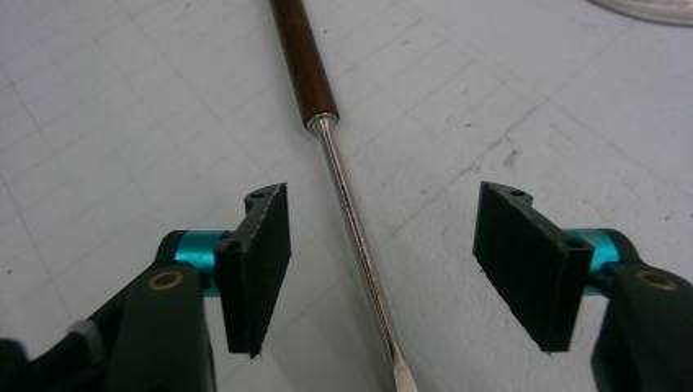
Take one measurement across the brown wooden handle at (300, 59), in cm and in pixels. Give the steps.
True size ≈ 1.6 cm
Opposite edges: (288, 63), (319, 54)
Size in pixels = √((319 − 288)² + (63 − 54)²) = 32 px
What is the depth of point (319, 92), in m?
0.161
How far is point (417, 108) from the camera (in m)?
0.171
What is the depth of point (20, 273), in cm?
14.7
